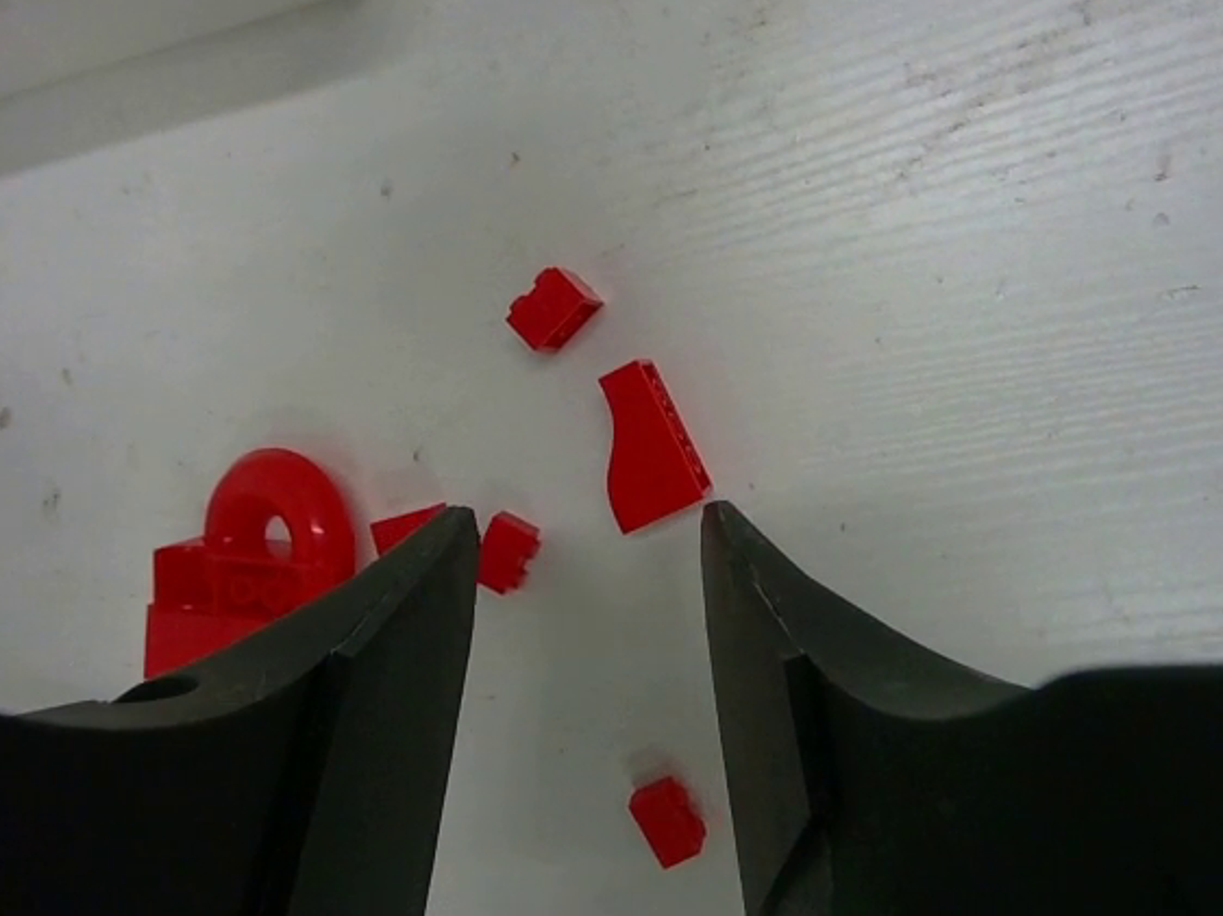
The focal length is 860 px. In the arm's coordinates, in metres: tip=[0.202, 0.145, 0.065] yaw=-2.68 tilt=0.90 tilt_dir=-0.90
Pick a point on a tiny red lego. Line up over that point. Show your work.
Tiny red lego: pixel (664, 812)
Spot straight below the gripper: (637, 499)
Offset right in the image ≈ 0.004 m
Offset up in the image ≈ -0.070 m
Image right, in the arm's axes = (cos(yaw), sin(yaw)) = (cos(-2.68), sin(-2.68)) = (-0.895, -0.445)
Image up, in the arm's axes = (-sin(yaw), cos(yaw)) = (0.445, -0.895)
Move = offset right * image right + offset up * image up = 0.004 * (-0.895, -0.445) + (-0.070) * (0.445, -0.895) = (-0.035, 0.061) m
Goal = tip + move = (0.202, 0.145) + (-0.035, 0.061) = (0.167, 0.206) m
Distance to move = sqrt((-0.035)^2 + 0.061^2) = 0.070 m
Lined up before moving (within 0.02 m)? 0.070 >= 0.02, so no
